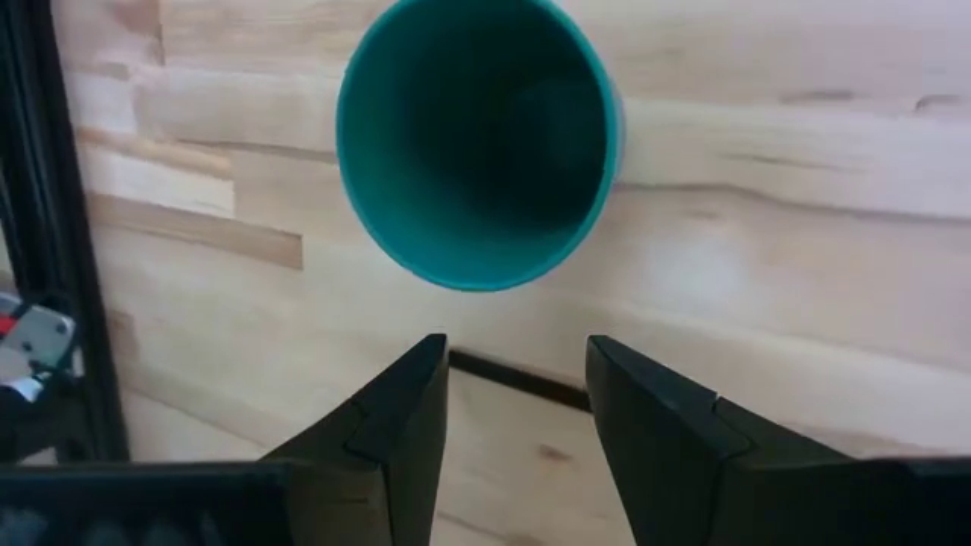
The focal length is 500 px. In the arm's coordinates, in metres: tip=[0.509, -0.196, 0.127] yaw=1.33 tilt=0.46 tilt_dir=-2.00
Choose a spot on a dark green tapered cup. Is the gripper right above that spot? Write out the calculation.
Dark green tapered cup: pixel (477, 140)
Where the gripper would land: (631, 243)
Gap right in the picture: about -0.061 m
Gap up in the picture: about 0.044 m
Picture right, in the arm's axes = (cos(yaw), sin(yaw)) = (cos(1.33), sin(1.33)) = (0.238, 0.971)
Picture up, in the arm's axes = (-sin(yaw), cos(yaw)) = (-0.971, 0.238)
Move = gap right * picture right + gap up * picture up = -0.061 * (0.238, 0.971) + 0.044 * (-0.971, 0.238) = (-0.057, -0.049) m
Target = tip + move = (0.509, -0.196) + (-0.057, -0.049) = (0.452, -0.245) m
Distance to move = sqrt((-0.057)^2 + (-0.049)^2) = 0.075 m
Lined up (within 0.02 m)? 0.075 >= 0.02, so no
